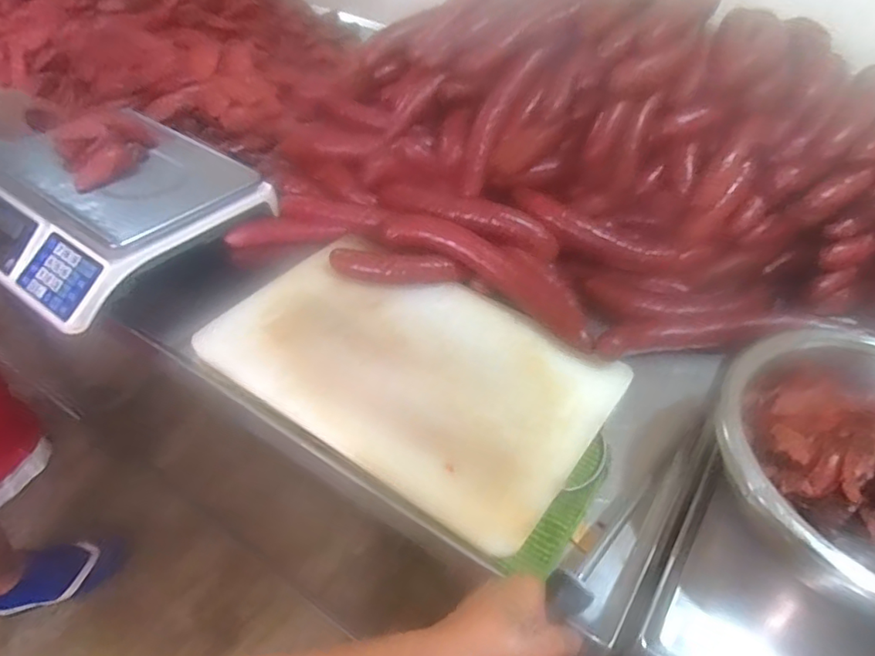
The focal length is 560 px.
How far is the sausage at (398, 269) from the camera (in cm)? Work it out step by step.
Opposite edges: (329, 262), (466, 274)
Actual size ≈ 17.8 cm
Size in the image = √((466 - 329)² + (274 - 262)²) = 138 px
Depth = focal length · actual size / size in the image = 560 · 17.8 / 138 = 72.2 cm
